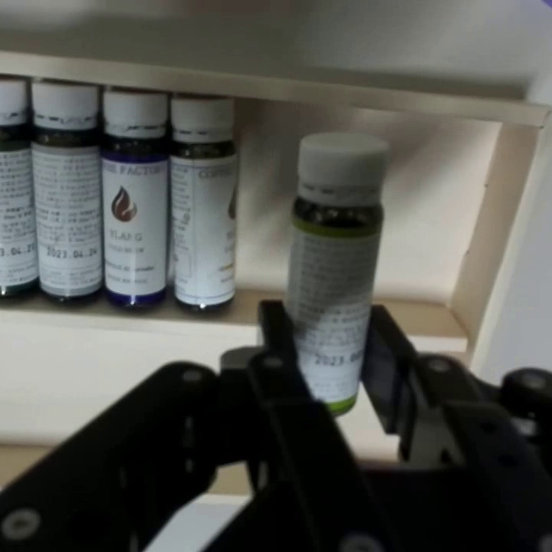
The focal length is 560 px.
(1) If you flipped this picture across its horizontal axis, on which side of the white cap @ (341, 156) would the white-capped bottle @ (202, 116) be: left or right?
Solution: left
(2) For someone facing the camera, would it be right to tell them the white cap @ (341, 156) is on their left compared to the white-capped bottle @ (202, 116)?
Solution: yes
